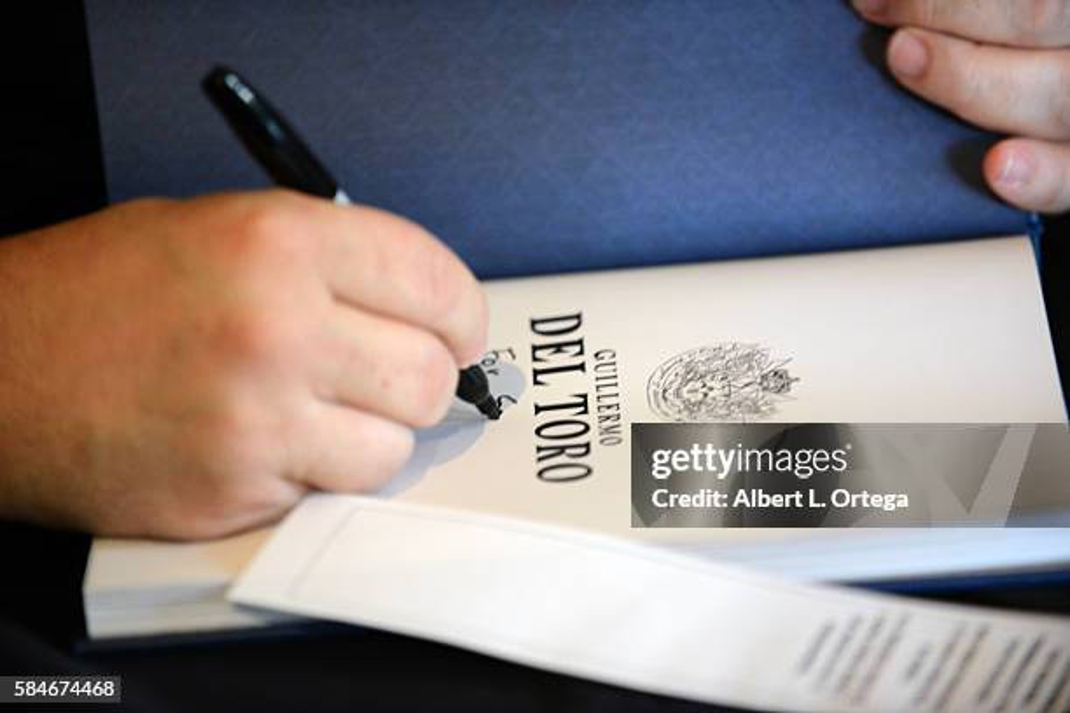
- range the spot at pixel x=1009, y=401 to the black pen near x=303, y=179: 20.7 cm.
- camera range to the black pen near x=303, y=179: 55.1 cm.
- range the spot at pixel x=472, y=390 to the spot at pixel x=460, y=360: 1.2 cm.
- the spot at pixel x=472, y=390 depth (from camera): 56.7 cm.
